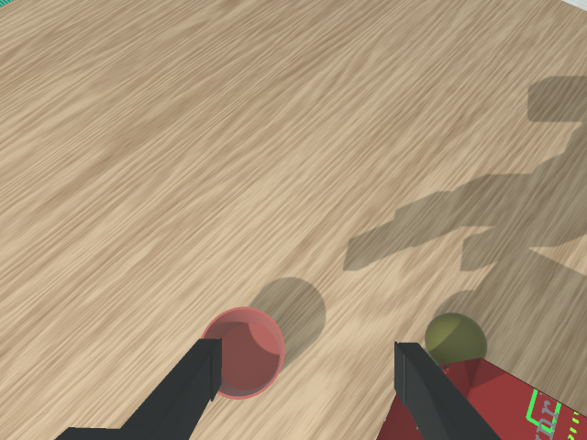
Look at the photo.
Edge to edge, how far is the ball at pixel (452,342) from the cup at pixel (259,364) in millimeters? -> 99
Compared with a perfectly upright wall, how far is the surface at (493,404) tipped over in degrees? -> 90
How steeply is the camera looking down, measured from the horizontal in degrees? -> 64
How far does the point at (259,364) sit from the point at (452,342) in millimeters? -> 133
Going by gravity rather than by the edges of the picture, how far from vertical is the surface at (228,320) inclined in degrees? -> 6
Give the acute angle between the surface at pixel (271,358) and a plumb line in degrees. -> 90
